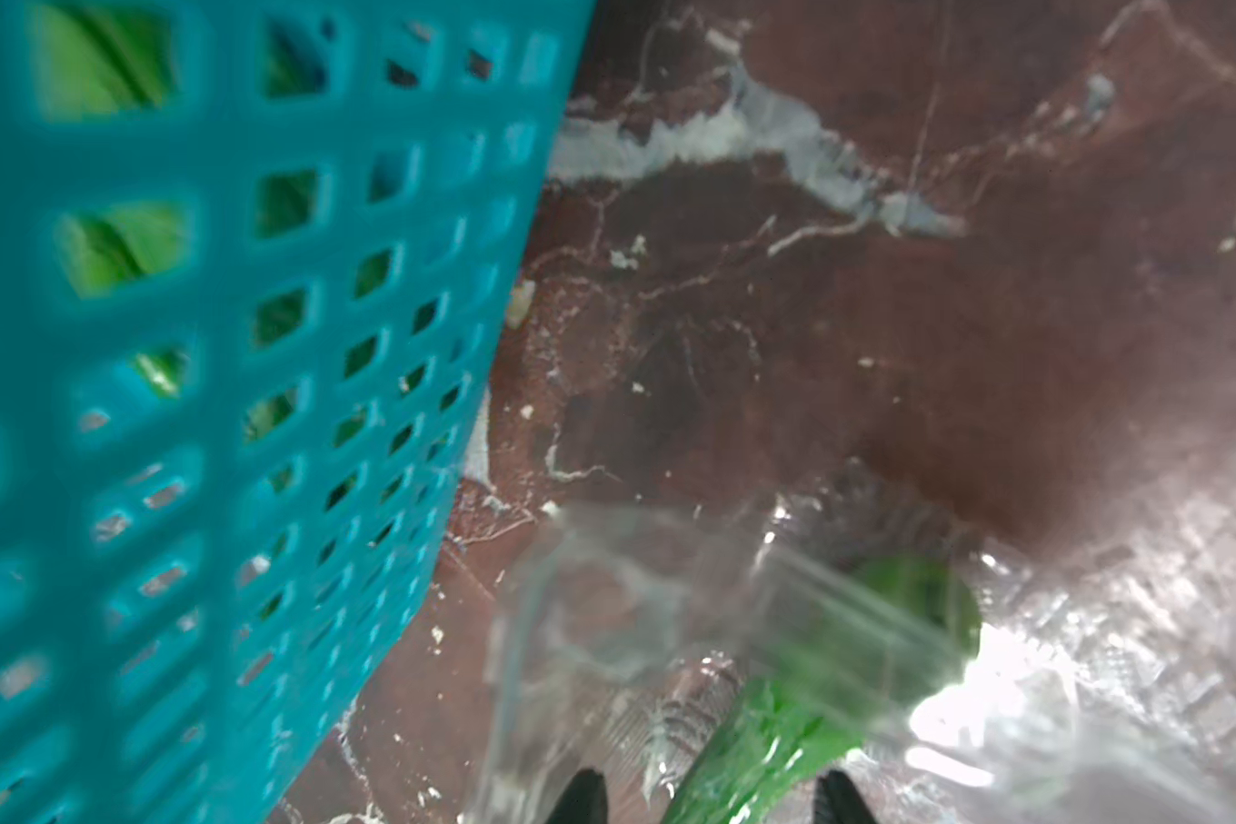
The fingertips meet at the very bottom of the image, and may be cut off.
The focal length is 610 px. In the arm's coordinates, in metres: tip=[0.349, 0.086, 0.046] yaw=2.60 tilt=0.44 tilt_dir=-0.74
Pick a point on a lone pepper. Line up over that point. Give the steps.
Lone pepper: pixel (728, 815)
Where the gripper would land: (754, 716)
Offset right in the image ~ -0.004 m
Offset up in the image ~ -0.021 m
Image right, in the arm's axes = (cos(yaw), sin(yaw)) = (cos(2.60), sin(2.60)) = (-0.857, 0.516)
Image up, in the arm's axes = (-sin(yaw), cos(yaw)) = (-0.516, -0.857)
Move = offset right * image right + offset up * image up = -0.004 * (-0.857, 0.516) + (-0.021) * (-0.516, -0.857) = (0.014, 0.016) m
Goal = tip + move = (0.349, 0.086) + (0.014, 0.016) = (0.363, 0.102) m
Distance to move = sqrt(0.014**2 + 0.016**2) = 0.021 m
Lined up before the move (within 0.02 m)? 0.021 >= 0.02, so no
